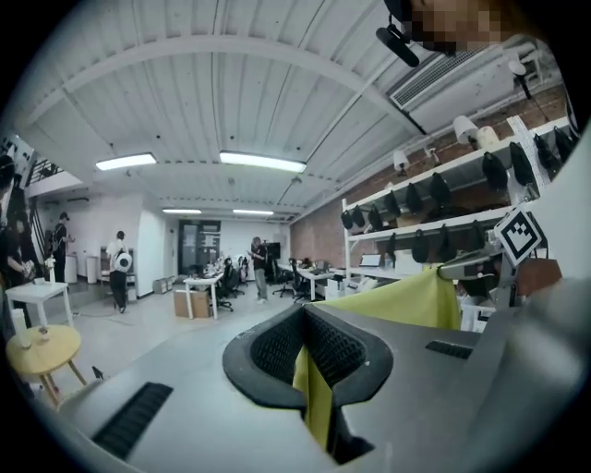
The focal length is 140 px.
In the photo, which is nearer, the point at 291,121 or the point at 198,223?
the point at 291,121

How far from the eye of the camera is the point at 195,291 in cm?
218.8

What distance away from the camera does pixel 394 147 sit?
180.7 cm

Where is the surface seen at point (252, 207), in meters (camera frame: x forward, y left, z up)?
(4.262, 1.480, 0.890)

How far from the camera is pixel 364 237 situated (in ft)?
5.106

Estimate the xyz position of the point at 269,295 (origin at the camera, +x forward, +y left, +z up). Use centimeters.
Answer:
(381.7, 87.1, -172.4)

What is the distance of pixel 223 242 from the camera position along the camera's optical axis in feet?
15.475

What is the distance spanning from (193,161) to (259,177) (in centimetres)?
127.5

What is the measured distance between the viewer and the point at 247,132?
1.608m

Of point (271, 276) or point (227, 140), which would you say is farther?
point (271, 276)

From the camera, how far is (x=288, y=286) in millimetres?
4366

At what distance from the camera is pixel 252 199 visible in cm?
401.0

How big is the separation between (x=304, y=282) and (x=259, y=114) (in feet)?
11.866

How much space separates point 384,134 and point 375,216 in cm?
135.9

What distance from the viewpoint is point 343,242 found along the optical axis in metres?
2.875

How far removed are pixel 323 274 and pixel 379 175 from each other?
222.6 centimetres

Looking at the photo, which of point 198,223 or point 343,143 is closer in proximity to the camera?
point 343,143

